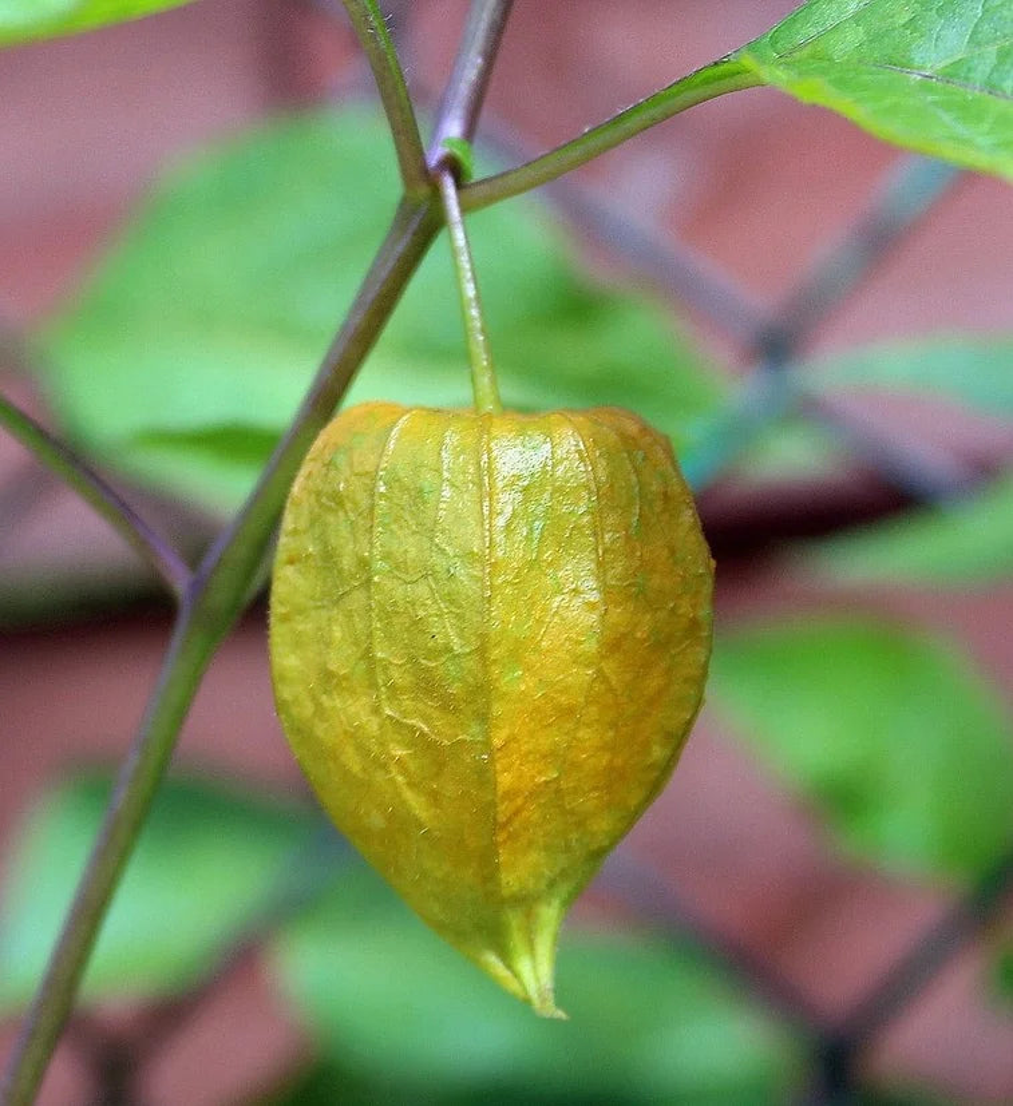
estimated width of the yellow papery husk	0.033 m
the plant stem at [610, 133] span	0.024 m
